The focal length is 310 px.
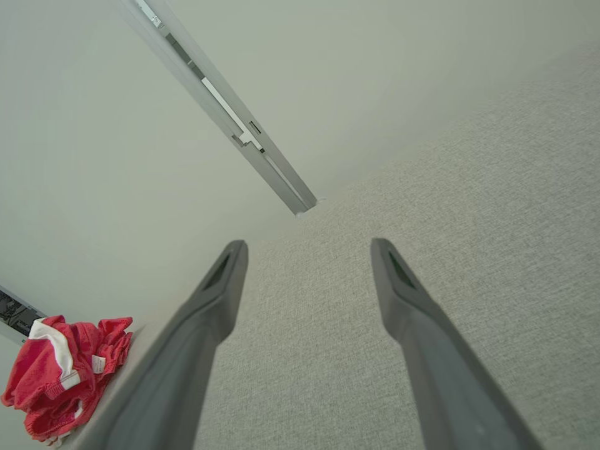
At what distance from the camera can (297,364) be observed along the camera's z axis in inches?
10.45

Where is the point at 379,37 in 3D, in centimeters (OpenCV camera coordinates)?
(16.1, -38.2, 62.1)

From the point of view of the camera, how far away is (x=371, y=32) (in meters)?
0.617

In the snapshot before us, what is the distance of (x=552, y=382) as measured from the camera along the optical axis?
15.8 centimetres

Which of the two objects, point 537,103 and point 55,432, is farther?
point 55,432

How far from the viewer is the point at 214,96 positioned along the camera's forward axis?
69.4cm

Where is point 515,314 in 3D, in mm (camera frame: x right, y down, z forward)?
(134, 55, 190)

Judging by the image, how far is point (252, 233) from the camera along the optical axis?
0.860 metres

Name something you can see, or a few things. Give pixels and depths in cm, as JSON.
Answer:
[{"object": "garment", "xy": [63, 375], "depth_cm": 41.9}]

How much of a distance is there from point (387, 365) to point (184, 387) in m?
0.189

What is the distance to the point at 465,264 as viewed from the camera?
23.6cm

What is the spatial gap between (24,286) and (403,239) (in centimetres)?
123.6

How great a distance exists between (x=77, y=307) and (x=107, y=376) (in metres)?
0.708

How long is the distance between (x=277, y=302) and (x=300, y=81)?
0.512 metres

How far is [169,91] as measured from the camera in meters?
0.683

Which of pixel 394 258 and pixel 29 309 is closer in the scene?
pixel 394 258

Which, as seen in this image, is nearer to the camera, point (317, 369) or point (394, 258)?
point (394, 258)

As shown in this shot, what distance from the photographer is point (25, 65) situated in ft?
2.151
